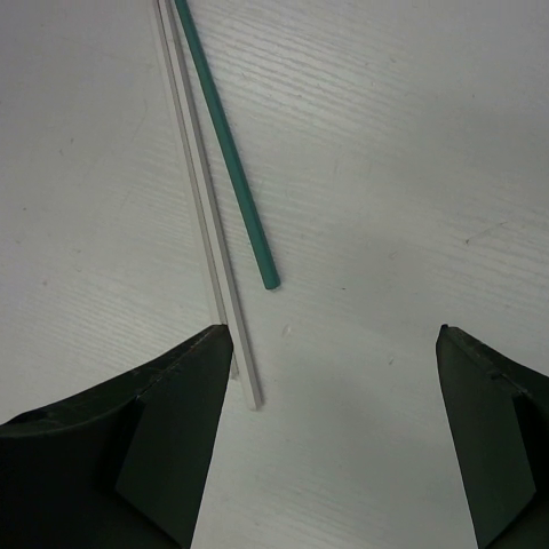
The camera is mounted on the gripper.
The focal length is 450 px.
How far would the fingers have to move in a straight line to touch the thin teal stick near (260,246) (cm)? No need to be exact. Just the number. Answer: 8
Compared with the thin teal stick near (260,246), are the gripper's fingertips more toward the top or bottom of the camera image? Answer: bottom
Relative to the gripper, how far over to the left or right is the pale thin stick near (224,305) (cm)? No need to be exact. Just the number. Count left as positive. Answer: 5
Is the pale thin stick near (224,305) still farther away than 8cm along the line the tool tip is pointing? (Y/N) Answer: N
